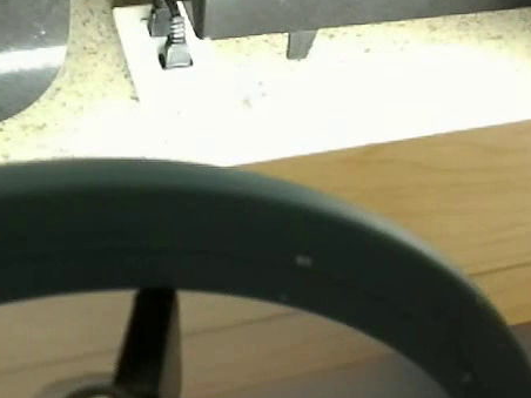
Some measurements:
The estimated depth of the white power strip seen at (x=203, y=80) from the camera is 67 centimetres.
